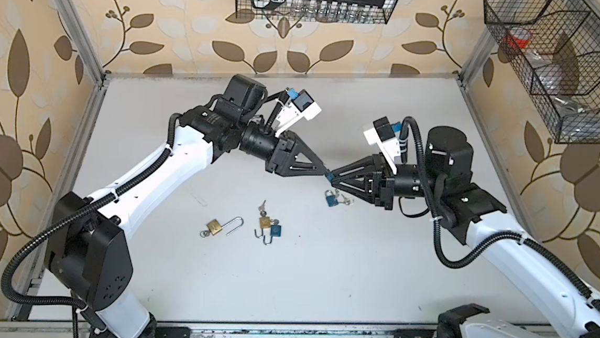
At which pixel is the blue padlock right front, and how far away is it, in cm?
(330, 200), 95.3 cm
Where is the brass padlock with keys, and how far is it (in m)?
(264, 221), 0.917 m
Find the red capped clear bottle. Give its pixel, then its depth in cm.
(518, 38), 89.1 cm
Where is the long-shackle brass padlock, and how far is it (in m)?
(214, 226), 0.910 m
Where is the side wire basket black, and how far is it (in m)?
(593, 77), 0.740 m
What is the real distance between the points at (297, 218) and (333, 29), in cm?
55.3
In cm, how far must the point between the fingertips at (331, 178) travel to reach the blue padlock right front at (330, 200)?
27.3
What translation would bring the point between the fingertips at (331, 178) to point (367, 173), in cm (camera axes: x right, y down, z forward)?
5.3, -1.5, -4.5
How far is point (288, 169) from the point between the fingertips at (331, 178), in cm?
9.4
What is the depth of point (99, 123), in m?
1.13
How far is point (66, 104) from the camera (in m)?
1.07
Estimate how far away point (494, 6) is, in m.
0.88
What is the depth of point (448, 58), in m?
1.22
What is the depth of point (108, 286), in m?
0.46
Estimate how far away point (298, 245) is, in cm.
89.1
